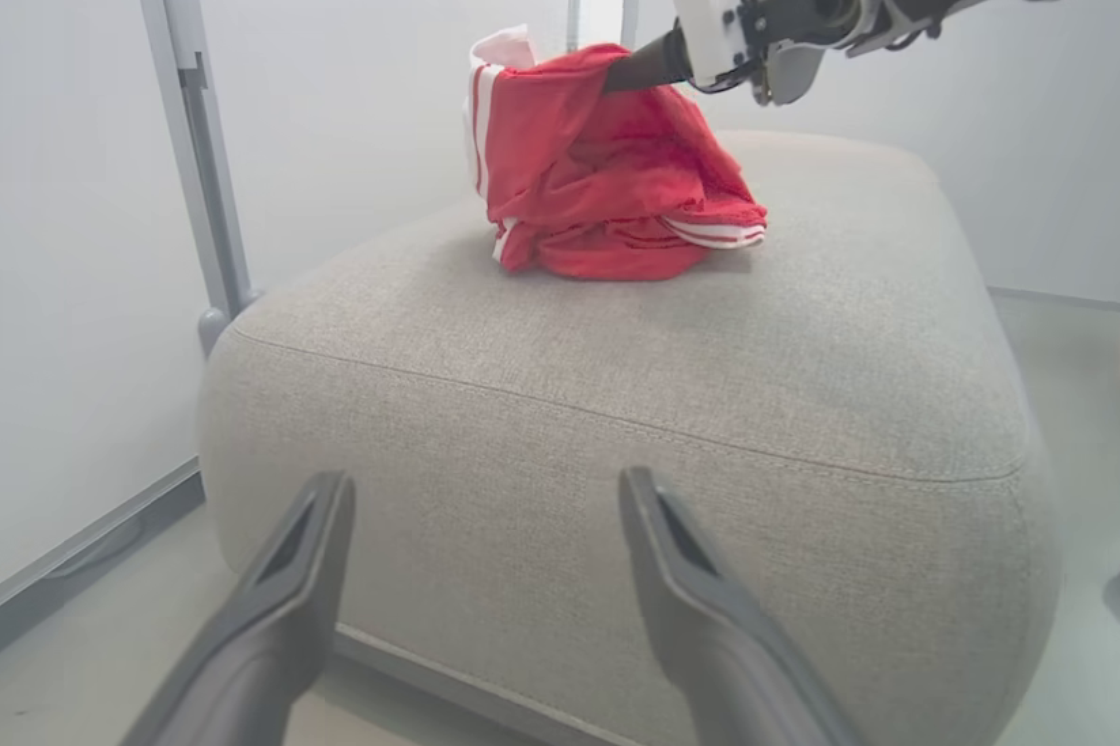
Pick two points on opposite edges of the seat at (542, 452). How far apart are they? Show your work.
Real span ≈ 49.1 cm
Opposite edges: (198, 429), (1048, 486)
Span in the image = √((1048 - 198)² + (486 - 429)²) = 852 px
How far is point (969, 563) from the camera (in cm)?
27.6
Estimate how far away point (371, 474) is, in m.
0.39
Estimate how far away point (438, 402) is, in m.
0.37
